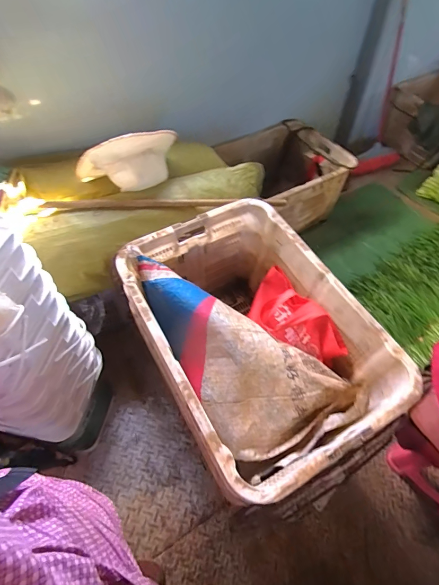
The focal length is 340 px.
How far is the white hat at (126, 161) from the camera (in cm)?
96.7
